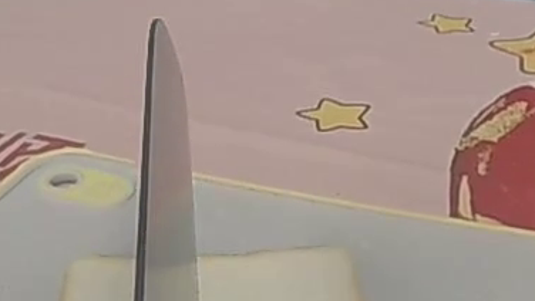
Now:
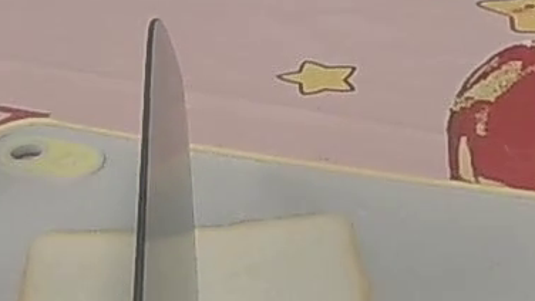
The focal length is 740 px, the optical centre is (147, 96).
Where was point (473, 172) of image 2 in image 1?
[471, 210]
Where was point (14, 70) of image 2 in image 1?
[52, 100]
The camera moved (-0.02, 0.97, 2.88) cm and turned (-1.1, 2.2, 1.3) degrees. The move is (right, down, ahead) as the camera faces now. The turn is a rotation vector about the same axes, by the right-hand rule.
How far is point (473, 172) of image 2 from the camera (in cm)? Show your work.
In image 1: (471, 210)
Lens distortion: too large to triangulate
Estimated depth ≈ 26.4 cm
